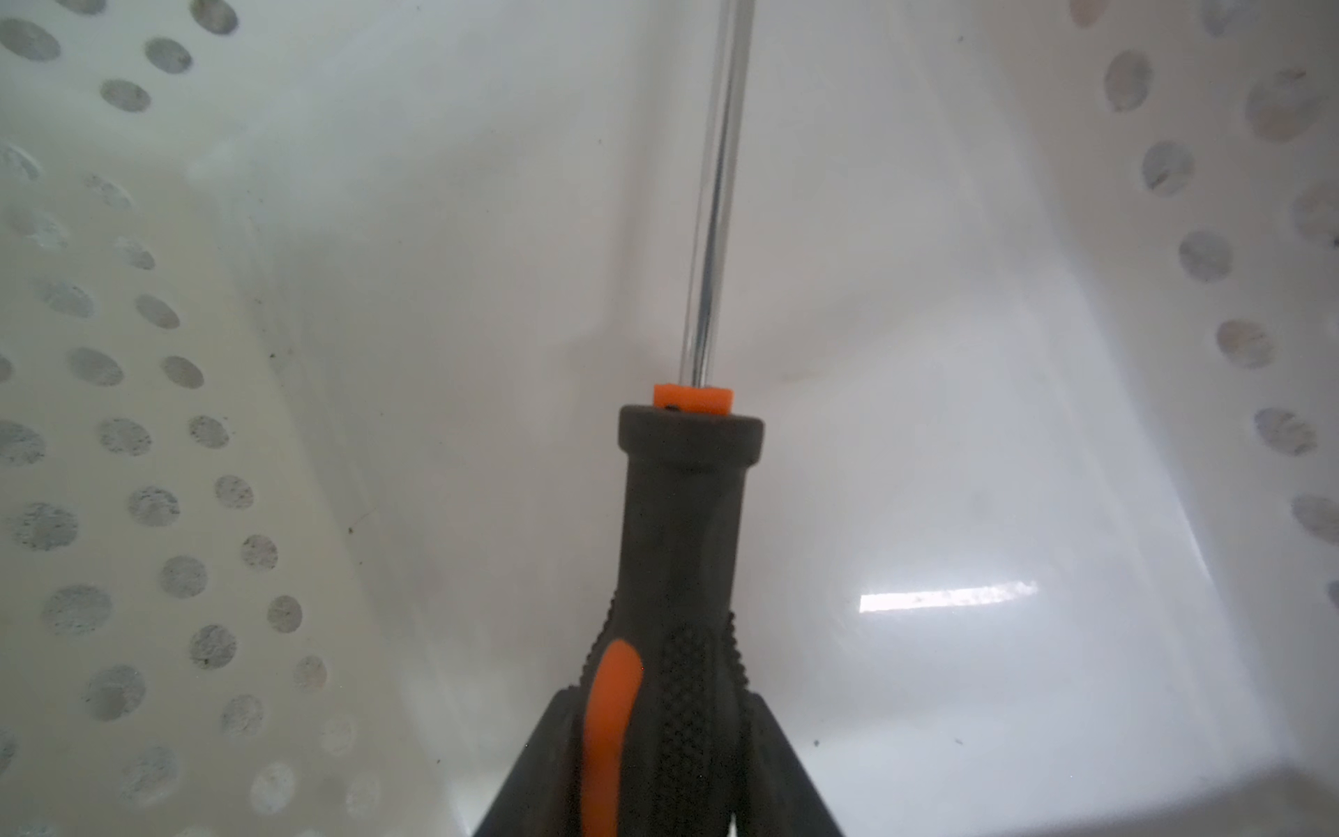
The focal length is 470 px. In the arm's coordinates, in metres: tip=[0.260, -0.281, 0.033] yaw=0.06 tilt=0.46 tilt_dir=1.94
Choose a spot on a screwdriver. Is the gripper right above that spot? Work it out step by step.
Screwdriver: pixel (657, 751)
Where the gripper would land: (659, 691)
Error right in the picture ≈ 0.003 m
Error up in the picture ≈ 0.005 m (measured in the arm's xy plane; from this camera angle, the point appears below the landing spot)
Picture right, in the arm's axes = (cos(yaw), sin(yaw)) = (cos(0.06), sin(0.06)) = (0.998, 0.060)
Picture up, in the arm's axes = (-sin(yaw), cos(yaw)) = (-0.060, 0.998)
Move = error right · picture right + error up · picture up = 0.003 · (0.998, 0.060) + 0.005 · (-0.060, 0.998) = (0.003, 0.005) m
Goal = tip + move = (0.260, -0.281) + (0.003, 0.005) = (0.263, -0.276) m
Length of the move = √(0.003² + 0.005²) = 0.006 m
Lined up (within 0.02 m)? 0.006 < 0.02, so yes
